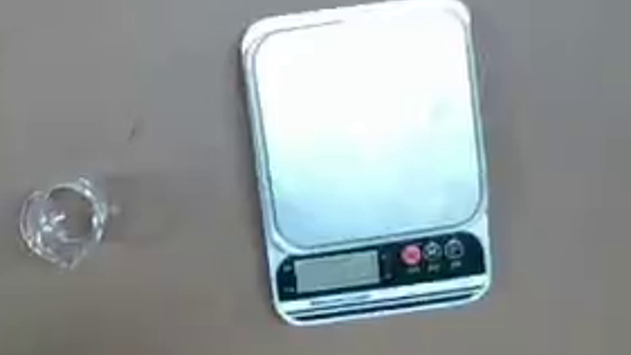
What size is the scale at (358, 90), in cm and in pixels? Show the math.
Actual size ≈ 20.1 cm
Edges: (351, 8), (389, 314)
Apparent size = √((389 − 351)² + (314 − 8)²) = 308 px
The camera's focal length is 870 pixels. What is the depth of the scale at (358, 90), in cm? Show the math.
Depth = focal length × actual size / apparent size = 870 × 20.1 / 308 = 56.8 cm
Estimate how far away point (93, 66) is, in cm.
57.3
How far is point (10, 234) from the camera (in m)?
0.588
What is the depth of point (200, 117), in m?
0.579
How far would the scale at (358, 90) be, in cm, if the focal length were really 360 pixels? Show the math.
Depth = focal length × actual size / apparent size = 360 × 20.1 / 308 = 23.5 cm
